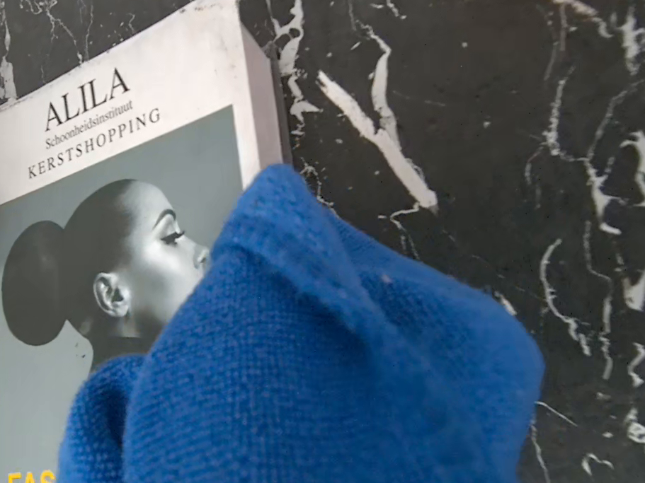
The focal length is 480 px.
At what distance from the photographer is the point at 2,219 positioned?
0.731 ft

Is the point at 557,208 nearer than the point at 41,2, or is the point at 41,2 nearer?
the point at 557,208

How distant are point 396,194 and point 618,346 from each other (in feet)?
0.31

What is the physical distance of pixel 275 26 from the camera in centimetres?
24.4

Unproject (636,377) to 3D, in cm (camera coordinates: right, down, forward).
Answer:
(10.7, 4.5, 17.4)

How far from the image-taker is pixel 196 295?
0.08 metres

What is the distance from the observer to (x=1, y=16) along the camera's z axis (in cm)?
31.3

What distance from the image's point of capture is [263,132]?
0.645 ft

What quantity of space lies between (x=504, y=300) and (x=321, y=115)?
10.9 centimetres

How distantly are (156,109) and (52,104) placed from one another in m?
0.06

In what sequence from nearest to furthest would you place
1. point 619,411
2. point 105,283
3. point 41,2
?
point 619,411, point 105,283, point 41,2

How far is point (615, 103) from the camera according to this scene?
0.631ft

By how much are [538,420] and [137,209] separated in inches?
6.93

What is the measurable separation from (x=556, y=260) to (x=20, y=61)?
32.3 cm

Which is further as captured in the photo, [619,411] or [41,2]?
[41,2]

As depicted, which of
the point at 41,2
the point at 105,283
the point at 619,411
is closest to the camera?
the point at 619,411

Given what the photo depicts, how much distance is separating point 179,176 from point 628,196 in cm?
16.8

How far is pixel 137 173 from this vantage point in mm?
202

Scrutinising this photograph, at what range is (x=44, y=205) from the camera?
216mm

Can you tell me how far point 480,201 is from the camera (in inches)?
7.85

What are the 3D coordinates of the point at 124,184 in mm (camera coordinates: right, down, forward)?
(-87, -23, 203)

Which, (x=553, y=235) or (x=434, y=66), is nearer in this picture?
(x=553, y=235)

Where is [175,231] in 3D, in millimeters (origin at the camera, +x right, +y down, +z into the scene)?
(-61, -3, 191)
